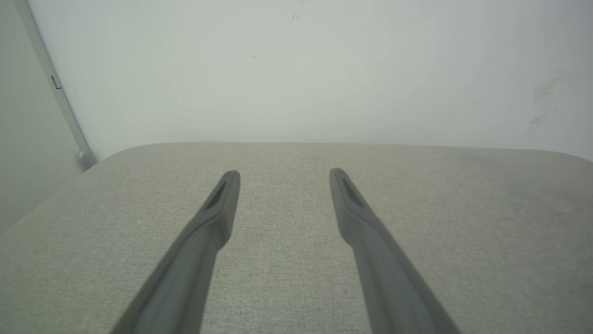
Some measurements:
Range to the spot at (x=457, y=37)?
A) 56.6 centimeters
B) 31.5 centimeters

A

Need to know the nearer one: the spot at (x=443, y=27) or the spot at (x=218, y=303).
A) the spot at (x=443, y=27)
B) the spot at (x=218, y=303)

B

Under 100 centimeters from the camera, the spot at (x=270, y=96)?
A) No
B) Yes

B

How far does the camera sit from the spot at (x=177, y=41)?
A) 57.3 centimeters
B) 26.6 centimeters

A

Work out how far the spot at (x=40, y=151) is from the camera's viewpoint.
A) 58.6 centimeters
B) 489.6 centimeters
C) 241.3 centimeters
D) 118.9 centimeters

A

